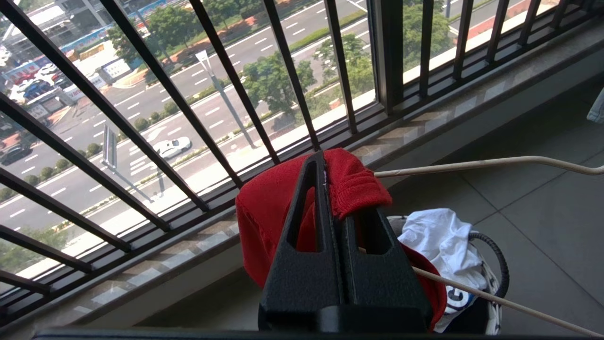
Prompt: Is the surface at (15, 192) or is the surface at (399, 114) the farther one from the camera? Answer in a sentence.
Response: The surface at (399, 114) is further away.

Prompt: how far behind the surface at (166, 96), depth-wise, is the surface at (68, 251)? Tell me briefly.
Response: About 20.2 cm.

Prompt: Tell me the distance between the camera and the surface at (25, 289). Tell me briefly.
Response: 87.9 cm or so.

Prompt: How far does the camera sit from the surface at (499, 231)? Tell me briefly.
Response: Looks like 101.7 cm.

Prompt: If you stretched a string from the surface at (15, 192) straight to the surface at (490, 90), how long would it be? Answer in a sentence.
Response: It comes to 143.4 cm.

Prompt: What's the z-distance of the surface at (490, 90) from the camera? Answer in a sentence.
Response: It's about 108.9 cm away.

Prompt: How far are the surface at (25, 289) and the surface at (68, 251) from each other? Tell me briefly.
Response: Approximately 15.2 cm.

